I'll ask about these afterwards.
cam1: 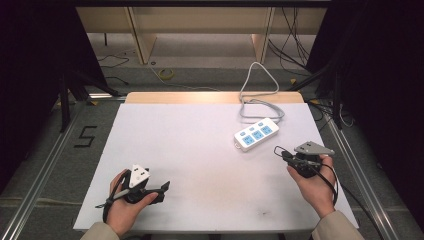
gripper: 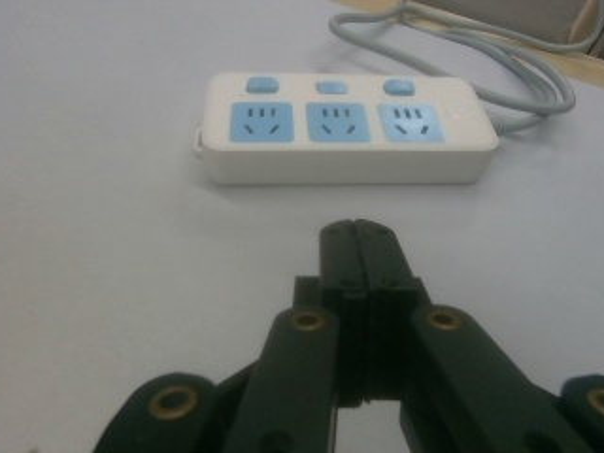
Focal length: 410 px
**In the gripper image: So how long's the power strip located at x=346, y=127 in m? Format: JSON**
{"result_m": 0.164}

